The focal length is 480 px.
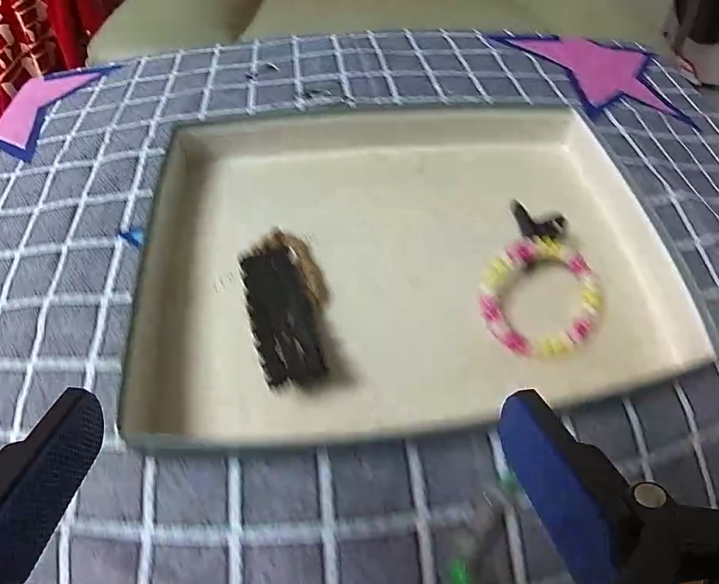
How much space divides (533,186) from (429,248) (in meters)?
0.099

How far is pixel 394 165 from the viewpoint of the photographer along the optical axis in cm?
31.3

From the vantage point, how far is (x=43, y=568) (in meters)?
0.157

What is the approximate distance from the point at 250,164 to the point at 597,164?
0.801ft

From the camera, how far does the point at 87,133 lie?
33.7 cm

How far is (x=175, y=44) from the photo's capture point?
59.0 cm

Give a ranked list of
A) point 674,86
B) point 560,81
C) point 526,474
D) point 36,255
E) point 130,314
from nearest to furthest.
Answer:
point 526,474, point 130,314, point 36,255, point 560,81, point 674,86

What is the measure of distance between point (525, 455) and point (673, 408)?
0.600ft

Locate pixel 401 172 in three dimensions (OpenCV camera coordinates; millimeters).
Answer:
(28, -79, 309)

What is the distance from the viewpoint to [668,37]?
1221 mm

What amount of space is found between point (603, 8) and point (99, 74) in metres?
0.829

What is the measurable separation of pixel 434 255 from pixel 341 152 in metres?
0.105

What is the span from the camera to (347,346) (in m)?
0.233

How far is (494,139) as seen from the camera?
32.9 centimetres

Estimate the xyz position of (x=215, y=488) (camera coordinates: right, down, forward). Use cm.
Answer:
(-6.1, 8.7, 19.2)

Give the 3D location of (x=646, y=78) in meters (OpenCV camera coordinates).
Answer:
(0.338, -0.232, 0.438)

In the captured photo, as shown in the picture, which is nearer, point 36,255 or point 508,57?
point 36,255

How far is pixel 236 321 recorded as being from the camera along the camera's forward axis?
0.783ft

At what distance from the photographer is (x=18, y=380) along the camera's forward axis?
0.689 ft

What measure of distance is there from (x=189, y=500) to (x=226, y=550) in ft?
0.092

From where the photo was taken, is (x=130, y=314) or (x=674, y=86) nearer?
(x=130, y=314)

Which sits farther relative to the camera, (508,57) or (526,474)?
(508,57)

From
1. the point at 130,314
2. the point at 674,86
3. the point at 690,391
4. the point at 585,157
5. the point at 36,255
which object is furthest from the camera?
the point at 674,86
